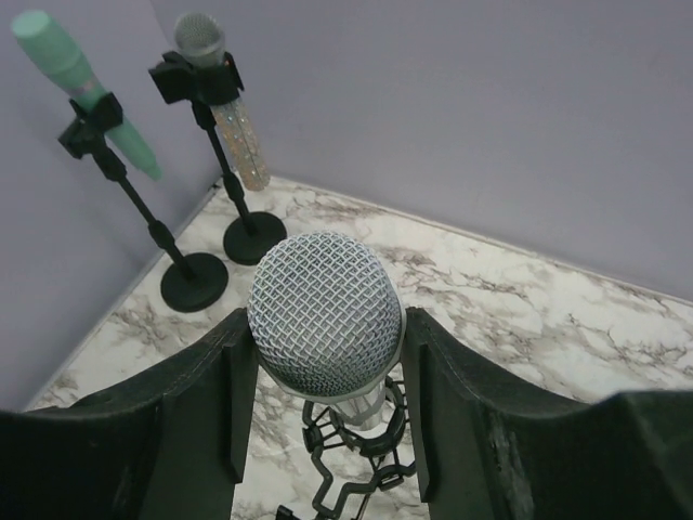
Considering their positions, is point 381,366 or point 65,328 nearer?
point 381,366

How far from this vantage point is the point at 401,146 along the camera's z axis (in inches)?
24.96

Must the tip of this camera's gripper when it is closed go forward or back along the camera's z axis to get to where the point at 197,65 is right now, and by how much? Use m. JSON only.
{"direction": "forward", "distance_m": 0.300}

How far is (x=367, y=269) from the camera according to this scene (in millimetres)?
129

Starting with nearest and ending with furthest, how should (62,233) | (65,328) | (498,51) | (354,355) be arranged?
(354,355) < (498,51) < (62,233) < (65,328)

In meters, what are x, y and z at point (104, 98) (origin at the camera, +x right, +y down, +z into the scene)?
(-0.265, -0.178, 0.455)

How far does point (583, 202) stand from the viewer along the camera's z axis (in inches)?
22.18

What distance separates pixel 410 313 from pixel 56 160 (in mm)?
620

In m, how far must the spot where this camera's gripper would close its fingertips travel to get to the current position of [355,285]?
0.03

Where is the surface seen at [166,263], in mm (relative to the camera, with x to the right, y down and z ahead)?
(-313, 2, 725)

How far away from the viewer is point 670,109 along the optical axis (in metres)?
0.43

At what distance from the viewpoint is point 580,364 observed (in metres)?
0.57

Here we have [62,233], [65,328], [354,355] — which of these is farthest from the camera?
[65,328]

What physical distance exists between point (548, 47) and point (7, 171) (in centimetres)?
64.5

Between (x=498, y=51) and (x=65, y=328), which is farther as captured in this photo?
(x=65, y=328)

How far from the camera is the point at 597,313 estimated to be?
605 millimetres

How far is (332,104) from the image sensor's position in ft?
2.07

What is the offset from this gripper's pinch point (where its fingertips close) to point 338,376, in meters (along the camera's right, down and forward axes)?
(0.003, 0.014, -0.023)

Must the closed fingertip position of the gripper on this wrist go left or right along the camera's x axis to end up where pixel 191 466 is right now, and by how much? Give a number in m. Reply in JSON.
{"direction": "left", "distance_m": 0.024}

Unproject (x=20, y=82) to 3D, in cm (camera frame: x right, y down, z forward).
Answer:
(-39.5, -21.5, 50.5)

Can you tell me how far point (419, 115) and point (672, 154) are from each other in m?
0.30

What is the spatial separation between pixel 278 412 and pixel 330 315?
0.49 m

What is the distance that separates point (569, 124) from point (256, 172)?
1.292 feet

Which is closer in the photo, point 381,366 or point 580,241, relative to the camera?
point 381,366

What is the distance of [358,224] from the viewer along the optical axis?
73.6 centimetres

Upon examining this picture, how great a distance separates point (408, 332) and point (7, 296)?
0.64 metres

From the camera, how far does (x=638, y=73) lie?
419mm
